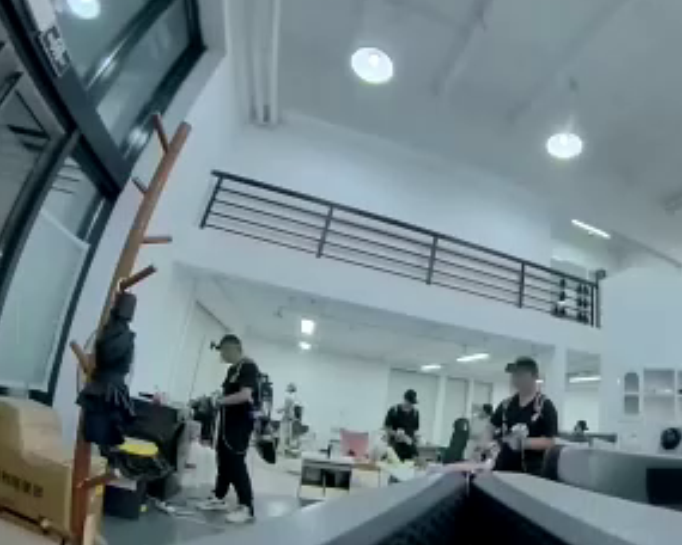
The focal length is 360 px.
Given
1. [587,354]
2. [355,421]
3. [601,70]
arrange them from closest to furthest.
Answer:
[601,70] < [587,354] < [355,421]

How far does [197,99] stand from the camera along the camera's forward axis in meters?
3.714

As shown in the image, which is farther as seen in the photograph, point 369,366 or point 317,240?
point 369,366

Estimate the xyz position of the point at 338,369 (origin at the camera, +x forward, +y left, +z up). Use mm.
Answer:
(7436, 98, -1988)

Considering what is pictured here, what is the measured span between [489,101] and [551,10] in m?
1.575

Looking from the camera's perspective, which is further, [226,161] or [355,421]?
[355,421]

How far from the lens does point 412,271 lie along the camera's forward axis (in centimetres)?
487.8

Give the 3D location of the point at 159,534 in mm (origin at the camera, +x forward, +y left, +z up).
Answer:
(2202, 1392, -1751)

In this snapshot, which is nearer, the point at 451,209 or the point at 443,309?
the point at 443,309

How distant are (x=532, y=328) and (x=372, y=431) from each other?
4.153 metres

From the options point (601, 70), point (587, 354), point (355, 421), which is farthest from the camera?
point (355, 421)

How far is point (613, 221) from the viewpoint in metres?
5.521

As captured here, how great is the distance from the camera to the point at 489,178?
5.557 m

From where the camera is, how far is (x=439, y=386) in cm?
734.9

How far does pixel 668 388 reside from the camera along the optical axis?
110.32 inches

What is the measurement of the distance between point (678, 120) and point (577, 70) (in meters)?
1.880

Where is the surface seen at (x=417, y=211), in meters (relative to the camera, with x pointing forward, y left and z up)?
(5.135, -1.073, 0.897)

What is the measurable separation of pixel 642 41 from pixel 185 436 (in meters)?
6.685

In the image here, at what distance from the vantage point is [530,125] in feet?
15.689

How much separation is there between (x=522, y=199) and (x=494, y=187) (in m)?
0.580

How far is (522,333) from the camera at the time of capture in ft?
14.817

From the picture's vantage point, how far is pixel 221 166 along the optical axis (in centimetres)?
494.4

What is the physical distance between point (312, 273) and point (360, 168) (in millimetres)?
1805
